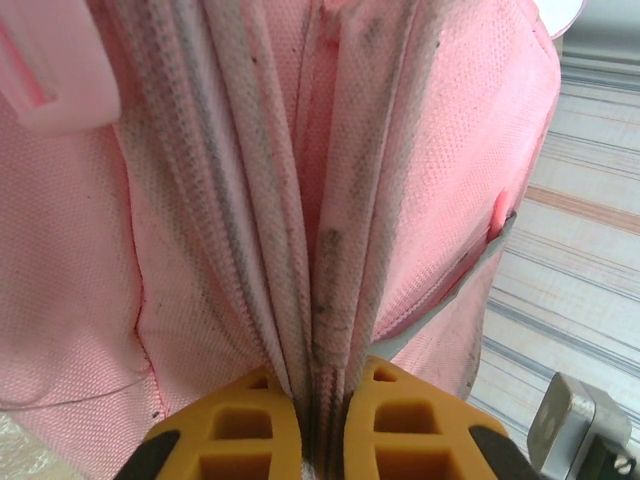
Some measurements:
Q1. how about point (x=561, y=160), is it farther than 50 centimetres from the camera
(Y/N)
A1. Y.

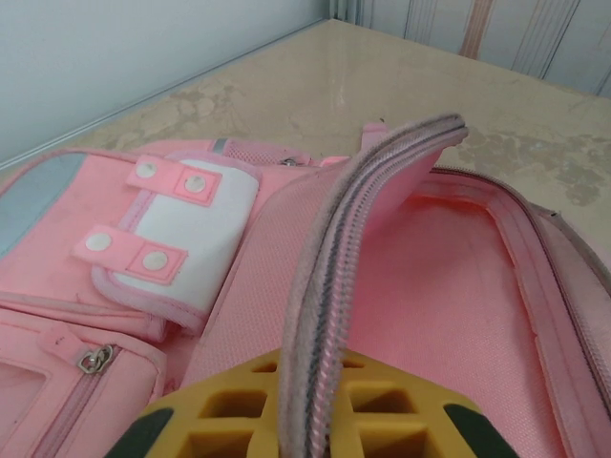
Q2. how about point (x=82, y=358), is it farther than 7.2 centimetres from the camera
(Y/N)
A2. Y.

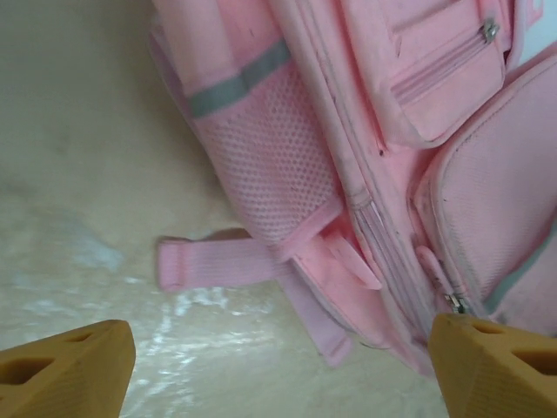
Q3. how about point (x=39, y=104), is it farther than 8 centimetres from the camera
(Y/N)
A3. Y.

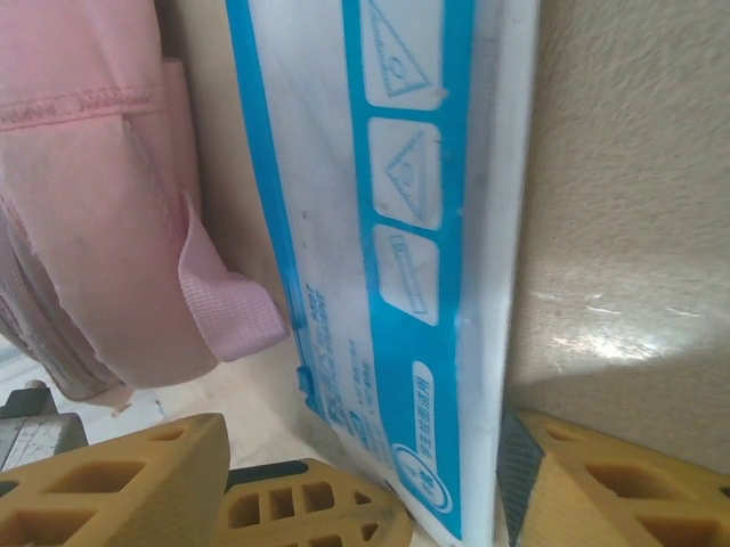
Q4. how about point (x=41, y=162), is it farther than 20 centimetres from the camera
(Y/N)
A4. N.

